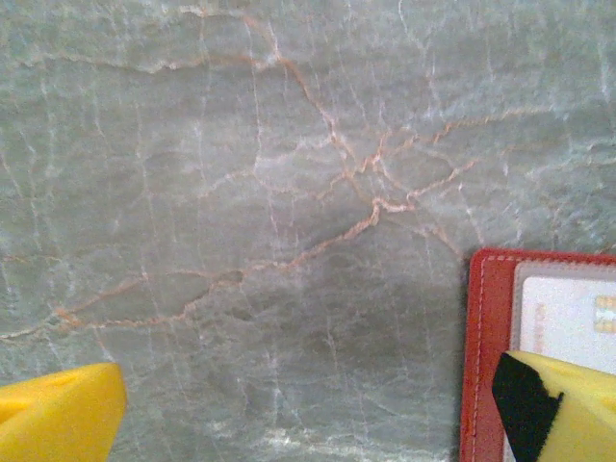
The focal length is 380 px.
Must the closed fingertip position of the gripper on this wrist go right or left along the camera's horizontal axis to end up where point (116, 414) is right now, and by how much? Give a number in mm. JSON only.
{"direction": "left", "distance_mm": 46}

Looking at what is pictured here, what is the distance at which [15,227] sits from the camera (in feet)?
0.475

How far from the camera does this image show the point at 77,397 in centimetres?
7.7

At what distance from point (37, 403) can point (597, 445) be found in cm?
9.8

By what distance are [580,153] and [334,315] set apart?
102mm

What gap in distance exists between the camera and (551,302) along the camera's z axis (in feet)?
0.414

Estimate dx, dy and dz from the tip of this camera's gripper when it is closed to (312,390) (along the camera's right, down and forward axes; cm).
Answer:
(0.2, 2.2, 4.1)

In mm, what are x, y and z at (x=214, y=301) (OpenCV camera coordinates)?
(-33, 26, 138)

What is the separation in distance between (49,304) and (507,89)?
7.32 inches

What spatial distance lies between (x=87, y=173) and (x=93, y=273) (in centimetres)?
3.8

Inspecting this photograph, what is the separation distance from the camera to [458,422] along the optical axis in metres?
0.131

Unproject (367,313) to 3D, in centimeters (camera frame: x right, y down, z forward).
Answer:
(2.3, 2.9, 13.4)

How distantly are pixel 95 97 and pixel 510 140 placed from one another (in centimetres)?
15.3

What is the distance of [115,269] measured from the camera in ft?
0.463

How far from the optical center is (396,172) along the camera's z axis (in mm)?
134

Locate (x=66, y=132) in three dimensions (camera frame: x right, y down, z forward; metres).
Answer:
(-0.091, -0.038, 0.144)

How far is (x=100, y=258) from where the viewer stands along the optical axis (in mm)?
142

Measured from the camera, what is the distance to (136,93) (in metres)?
0.142

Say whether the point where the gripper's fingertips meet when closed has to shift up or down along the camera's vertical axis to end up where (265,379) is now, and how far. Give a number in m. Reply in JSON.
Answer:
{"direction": "down", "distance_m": 0.019}

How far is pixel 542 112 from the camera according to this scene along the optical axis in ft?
0.428

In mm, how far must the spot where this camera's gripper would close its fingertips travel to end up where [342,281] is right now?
46

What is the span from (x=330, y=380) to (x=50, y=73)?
0.157 meters
